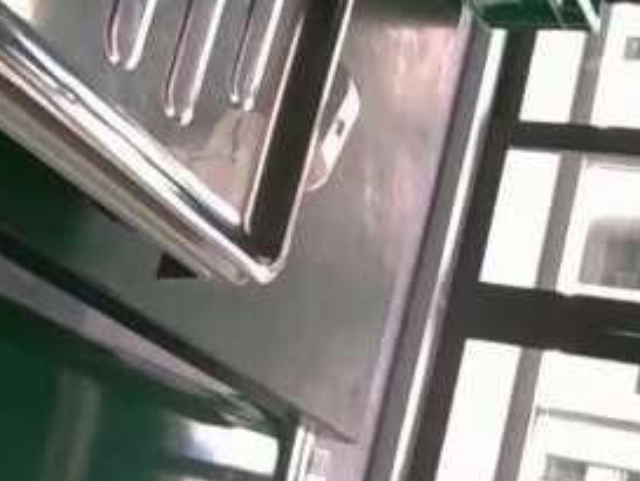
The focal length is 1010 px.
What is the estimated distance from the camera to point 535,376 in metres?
3.327

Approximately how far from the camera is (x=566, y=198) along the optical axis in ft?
11.602

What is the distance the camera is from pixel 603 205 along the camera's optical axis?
3.469 m

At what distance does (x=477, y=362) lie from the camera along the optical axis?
342.4cm

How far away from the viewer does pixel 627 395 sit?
10.451 feet

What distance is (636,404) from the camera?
10.365ft

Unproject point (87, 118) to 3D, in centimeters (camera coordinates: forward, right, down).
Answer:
(35.1, -7.9, -4.1)

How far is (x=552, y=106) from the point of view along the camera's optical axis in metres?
3.682

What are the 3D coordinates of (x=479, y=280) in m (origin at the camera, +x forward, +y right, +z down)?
(3.522, 0.558, 0.144)

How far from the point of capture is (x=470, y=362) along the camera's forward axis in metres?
3.434

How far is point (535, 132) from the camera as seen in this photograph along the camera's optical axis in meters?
3.660
